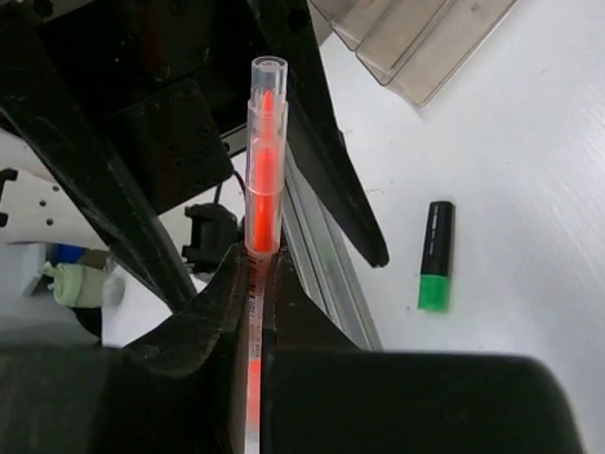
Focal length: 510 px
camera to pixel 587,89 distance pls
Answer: 418 mm
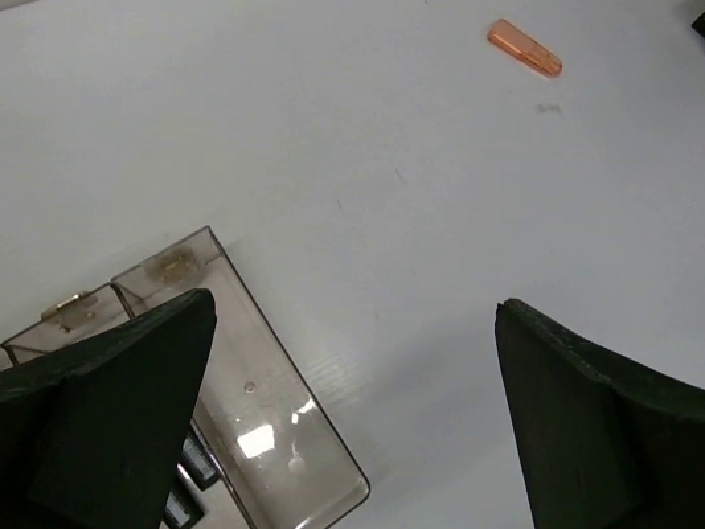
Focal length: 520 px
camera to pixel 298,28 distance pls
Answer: 521 mm
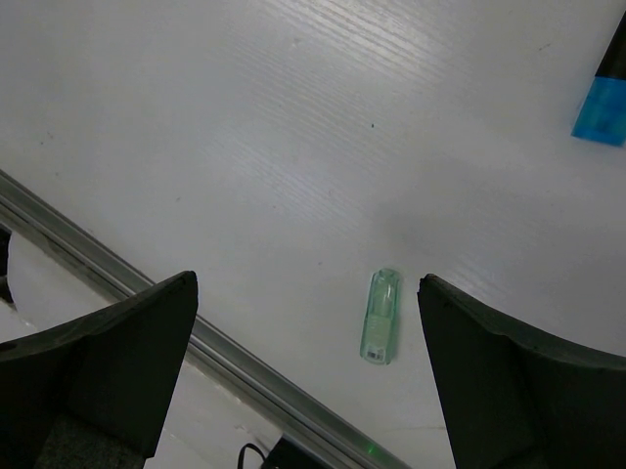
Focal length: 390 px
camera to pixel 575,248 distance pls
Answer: 243 mm
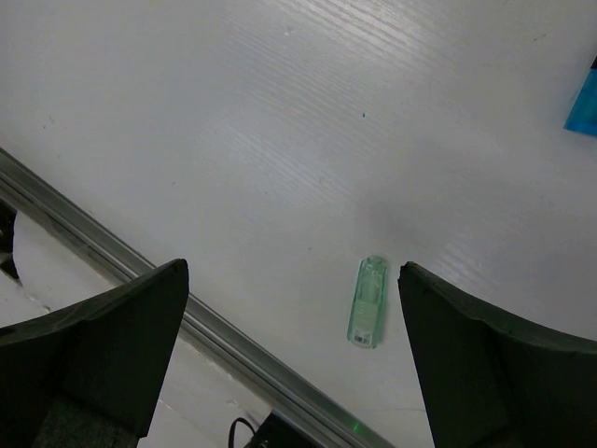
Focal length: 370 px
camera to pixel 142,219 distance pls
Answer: 383 mm
